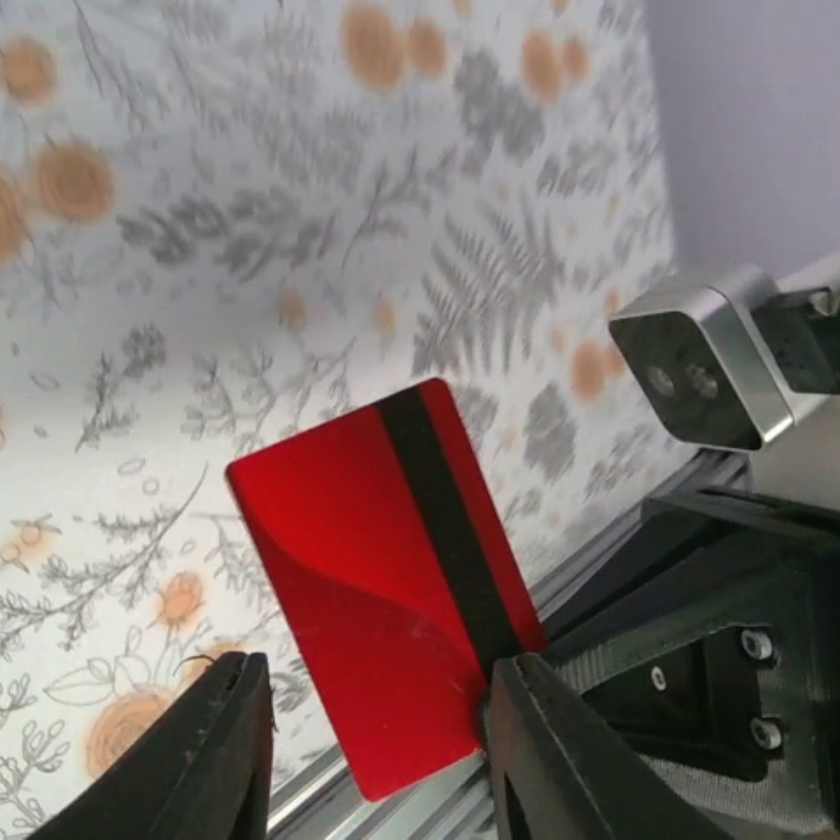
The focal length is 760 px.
- Do you know how wide the red card is? A rough figure will do.
- 5 centimeters
- What is the distance between the camera and the red card? A rough figure will do.
- 16 centimeters
- how long the red card in real life
A rough figure will do.
- 8 centimeters
